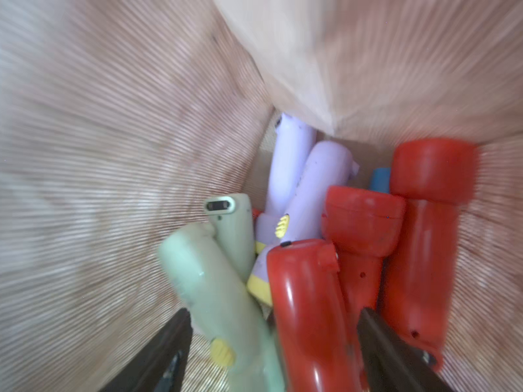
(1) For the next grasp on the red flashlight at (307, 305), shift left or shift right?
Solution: It's right for the red flashlight at (307, 305).
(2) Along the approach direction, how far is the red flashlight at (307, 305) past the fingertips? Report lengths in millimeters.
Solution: Looks like 8 millimeters.
